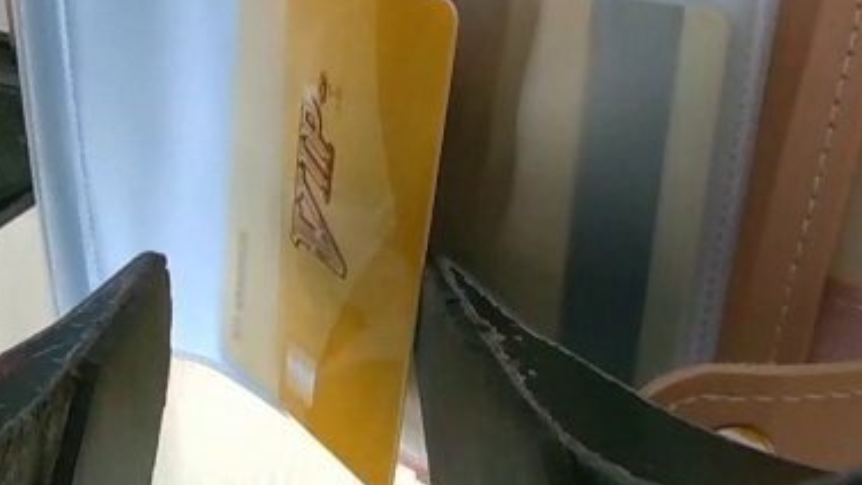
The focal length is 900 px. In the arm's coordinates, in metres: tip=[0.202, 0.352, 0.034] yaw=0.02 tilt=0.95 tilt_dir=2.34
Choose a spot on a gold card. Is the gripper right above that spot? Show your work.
Gold card: pixel (345, 58)
Going straight down, the gripper lands at: (322, 259)
Error right in the picture ≈ 0.006 m
Error up in the picture ≈ 0.035 m
Picture right, in the arm's axes = (cos(yaw), sin(yaw)) = (cos(0.02), sin(0.02)) = (1.000, 0.020)
Picture up, in the arm's axes = (-sin(yaw), cos(yaw)) = (-0.020, 1.000)
Move = error right × picture right + error up × picture up = 0.006 × (1.000, 0.020) + 0.035 × (-0.020, 1.000) = (0.005, 0.035) m
Target = tip + move = (0.202, 0.352) + (0.005, 0.035) = (0.207, 0.387) m
Distance to move = √(0.005² + 0.035²) = 0.035 m
Lined up (within 0.02 m)? 0.035 ≥ 0.02, so no
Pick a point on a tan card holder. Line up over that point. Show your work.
Tan card holder: pixel (826, 371)
Going straight down, the gripper lands at: (322, 259)
Error right in the picture ≈ 0.077 m
Error up in the picture ≈ 0.006 m (measured parallel to the ground, though from here the point appears below the landing spot)
Picture right, in the arm's axes = (cos(yaw), sin(yaw)) = (cos(0.02), sin(0.02)) = (1.000, 0.020)
Picture up, in the arm's axes = (-sin(yaw), cos(yaw)) = (-0.020, 1.000)
Move = error right × picture right + error up × picture up = 0.077 × (1.000, 0.020) + 0.006 × (-0.020, 1.000) = (0.077, 0.008) m
Target = tip + move = (0.202, 0.352) + (0.077, 0.008) = (0.279, 0.360) m
Distance to move = √(0.077² + 0.008²) = 0.077 m
Already lined up (within 0.02 m)? 0.077 ≥ 0.02, so no
